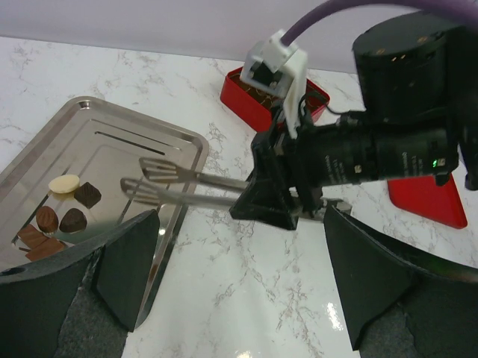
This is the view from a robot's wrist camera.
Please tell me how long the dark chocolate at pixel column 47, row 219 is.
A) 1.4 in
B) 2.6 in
A
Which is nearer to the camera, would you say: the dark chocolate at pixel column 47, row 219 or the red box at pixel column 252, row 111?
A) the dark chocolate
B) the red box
A
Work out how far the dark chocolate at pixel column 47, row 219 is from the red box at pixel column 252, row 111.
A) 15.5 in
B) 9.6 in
A
